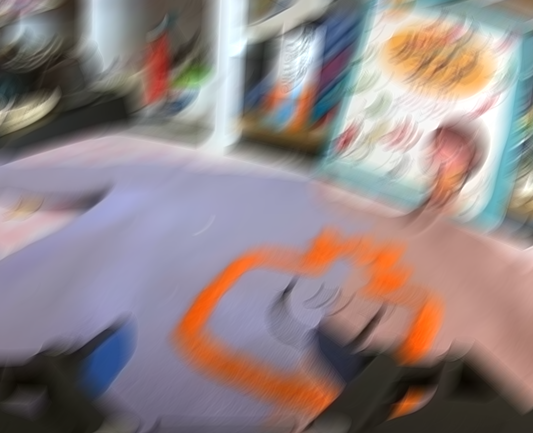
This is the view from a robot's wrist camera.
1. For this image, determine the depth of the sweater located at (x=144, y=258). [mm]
235
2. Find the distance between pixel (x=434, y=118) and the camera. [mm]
408
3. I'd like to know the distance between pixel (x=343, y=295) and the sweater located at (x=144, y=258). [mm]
136
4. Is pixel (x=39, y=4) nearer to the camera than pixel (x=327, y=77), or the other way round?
pixel (x=327, y=77)
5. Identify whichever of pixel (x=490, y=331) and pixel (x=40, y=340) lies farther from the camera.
pixel (x=490, y=331)
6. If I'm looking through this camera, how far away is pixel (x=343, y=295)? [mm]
226
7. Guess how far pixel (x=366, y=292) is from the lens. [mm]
231
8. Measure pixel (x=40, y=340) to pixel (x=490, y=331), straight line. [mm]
276
